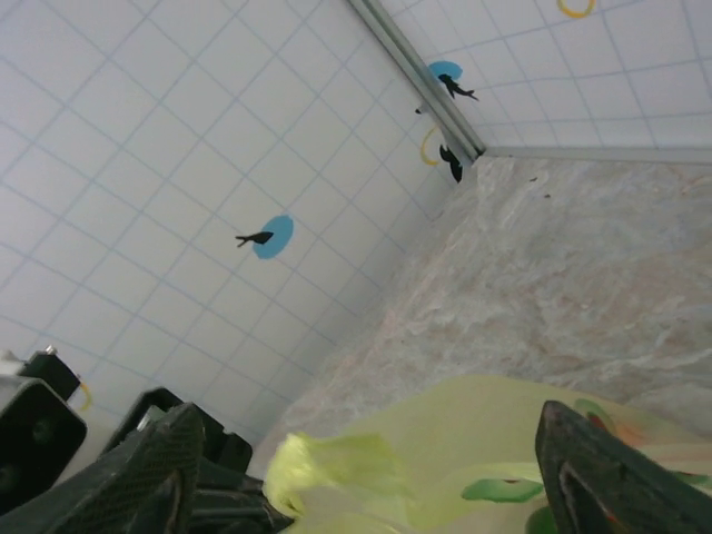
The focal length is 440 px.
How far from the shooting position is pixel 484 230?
2.217ft

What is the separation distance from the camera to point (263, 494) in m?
0.168

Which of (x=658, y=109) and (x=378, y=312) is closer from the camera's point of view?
(x=658, y=109)

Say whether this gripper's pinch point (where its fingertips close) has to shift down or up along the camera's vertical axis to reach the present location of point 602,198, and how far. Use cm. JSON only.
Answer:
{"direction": "up", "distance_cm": 12.4}

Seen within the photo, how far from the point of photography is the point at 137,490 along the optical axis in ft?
0.229

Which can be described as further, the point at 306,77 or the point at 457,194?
the point at 457,194

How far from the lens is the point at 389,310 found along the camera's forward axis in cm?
71.8

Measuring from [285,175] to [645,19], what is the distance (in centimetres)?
50.5

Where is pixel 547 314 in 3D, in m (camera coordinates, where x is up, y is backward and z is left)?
(-0.055, -0.511, -0.221)

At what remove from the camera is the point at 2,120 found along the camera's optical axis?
1.742 ft

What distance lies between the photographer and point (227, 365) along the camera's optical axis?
74.2cm

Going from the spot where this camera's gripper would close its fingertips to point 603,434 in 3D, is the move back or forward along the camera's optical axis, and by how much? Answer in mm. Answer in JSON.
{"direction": "back", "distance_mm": 20}

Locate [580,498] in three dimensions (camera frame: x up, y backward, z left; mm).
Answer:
(-43, -80, -41)

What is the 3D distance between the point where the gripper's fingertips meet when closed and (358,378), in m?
0.593

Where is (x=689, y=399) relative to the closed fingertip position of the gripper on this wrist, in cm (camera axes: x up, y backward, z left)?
(-7.8, -27.1, -27.8)

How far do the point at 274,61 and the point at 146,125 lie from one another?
0.211m

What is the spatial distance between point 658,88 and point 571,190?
0.503ft

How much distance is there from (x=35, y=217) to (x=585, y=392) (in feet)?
2.282

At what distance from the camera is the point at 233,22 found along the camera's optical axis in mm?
621

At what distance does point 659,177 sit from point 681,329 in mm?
210

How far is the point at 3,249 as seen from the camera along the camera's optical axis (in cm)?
56.3

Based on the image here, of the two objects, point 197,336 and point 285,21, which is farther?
point 197,336

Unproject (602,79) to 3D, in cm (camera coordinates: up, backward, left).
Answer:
(23.3, -53.4, -30.0)

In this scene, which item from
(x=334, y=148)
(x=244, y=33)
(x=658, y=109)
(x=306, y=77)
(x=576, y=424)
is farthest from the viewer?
(x=334, y=148)

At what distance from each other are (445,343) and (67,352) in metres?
0.543

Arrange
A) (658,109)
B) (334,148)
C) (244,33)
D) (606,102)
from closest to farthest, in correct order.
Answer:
(658,109) < (606,102) < (244,33) < (334,148)

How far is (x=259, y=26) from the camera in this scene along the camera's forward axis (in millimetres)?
638
